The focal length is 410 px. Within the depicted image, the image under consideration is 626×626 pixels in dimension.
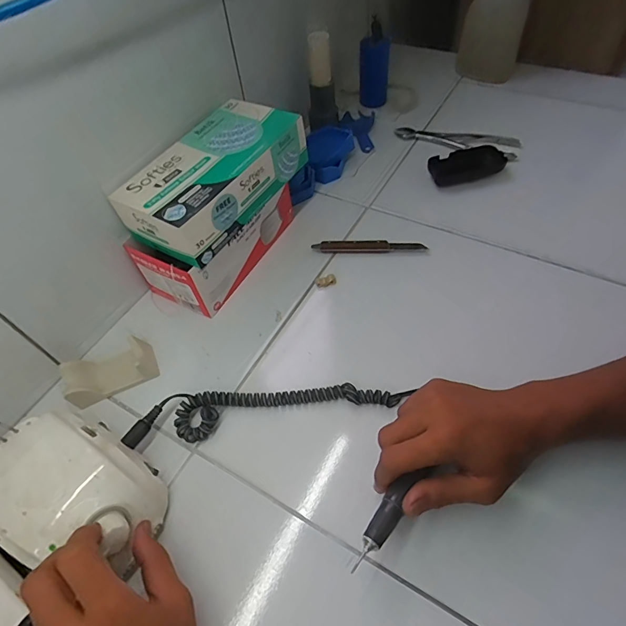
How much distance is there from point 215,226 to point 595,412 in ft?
1.28

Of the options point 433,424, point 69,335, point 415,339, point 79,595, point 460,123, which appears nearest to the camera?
point 79,595

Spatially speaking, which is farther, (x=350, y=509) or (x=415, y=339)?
(x=415, y=339)

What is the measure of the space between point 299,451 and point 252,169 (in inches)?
11.71

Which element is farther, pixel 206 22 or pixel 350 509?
pixel 206 22

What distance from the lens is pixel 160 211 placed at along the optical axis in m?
0.41

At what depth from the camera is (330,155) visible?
2.090 ft

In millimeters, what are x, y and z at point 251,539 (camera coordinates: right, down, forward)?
(-55, 203, 370)

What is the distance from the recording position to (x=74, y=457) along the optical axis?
342 millimetres

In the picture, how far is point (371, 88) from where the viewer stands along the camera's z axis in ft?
2.46

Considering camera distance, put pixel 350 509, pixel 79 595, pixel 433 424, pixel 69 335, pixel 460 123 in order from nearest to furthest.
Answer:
pixel 79 595
pixel 433 424
pixel 350 509
pixel 69 335
pixel 460 123

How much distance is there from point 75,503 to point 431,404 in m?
0.29

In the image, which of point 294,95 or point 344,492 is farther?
point 294,95

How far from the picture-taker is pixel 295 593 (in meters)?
0.34

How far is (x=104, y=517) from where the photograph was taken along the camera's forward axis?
32.4cm

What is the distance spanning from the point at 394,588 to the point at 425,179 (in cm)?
59.2

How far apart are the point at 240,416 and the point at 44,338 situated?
225mm

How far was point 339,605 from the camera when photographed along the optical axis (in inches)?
13.29

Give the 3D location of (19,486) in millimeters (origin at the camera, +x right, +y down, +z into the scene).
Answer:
(-232, 138, 327)

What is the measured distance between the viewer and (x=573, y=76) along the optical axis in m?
0.69

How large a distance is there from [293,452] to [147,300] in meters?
0.28

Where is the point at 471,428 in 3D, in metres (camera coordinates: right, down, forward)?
(0.122, 0.089, 0.318)

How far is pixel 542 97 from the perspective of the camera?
717mm
